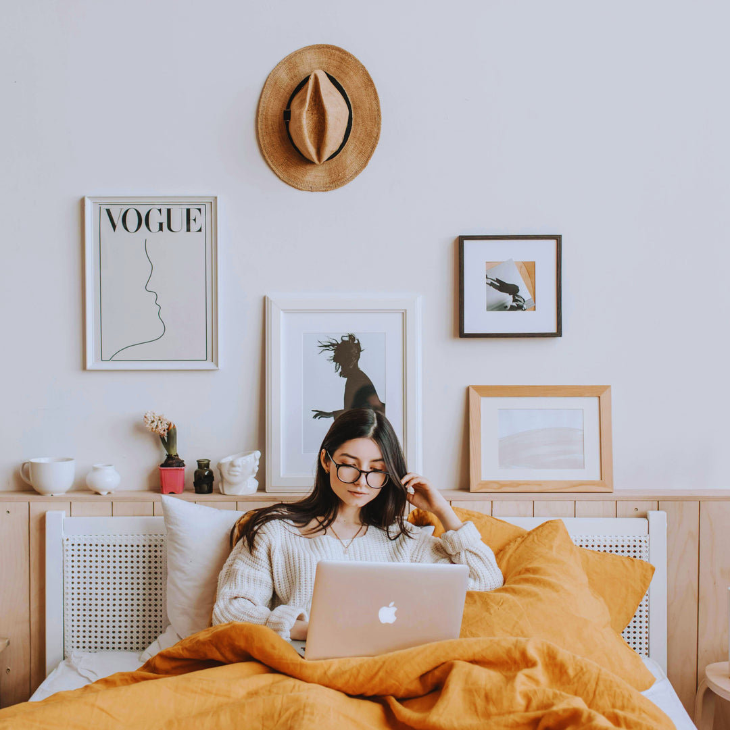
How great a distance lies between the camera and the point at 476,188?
1.97m

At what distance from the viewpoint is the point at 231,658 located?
4.40ft

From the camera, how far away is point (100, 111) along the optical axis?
1.95 meters

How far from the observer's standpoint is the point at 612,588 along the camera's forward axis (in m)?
1.72

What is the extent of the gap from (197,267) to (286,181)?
0.40m

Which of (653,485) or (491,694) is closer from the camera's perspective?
(491,694)

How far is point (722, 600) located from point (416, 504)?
3.37 ft

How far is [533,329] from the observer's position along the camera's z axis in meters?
1.96

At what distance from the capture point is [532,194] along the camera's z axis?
197 centimetres

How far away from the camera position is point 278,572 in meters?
1.57

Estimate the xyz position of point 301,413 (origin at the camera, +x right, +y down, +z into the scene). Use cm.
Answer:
(-21, 16, 195)

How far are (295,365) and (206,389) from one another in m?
0.30

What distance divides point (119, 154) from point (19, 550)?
1280 millimetres

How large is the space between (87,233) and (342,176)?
2.74 feet

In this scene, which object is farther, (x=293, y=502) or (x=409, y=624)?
(x=293, y=502)

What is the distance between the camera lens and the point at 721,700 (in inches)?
76.3

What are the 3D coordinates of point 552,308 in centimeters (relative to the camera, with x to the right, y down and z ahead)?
(61, -18, 196)

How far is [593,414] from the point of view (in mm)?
1951

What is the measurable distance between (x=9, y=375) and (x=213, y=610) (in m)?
1.04

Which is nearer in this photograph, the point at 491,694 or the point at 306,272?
the point at 491,694

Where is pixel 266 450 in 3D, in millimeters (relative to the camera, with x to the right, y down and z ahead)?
(-312, 272, 1925)
